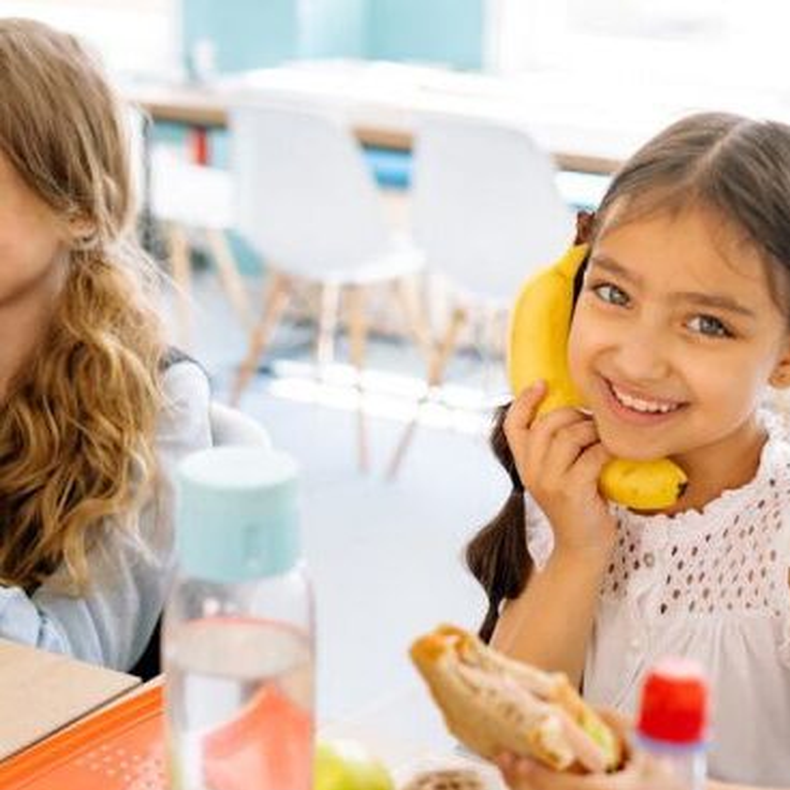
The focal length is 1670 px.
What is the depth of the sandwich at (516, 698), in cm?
89.1
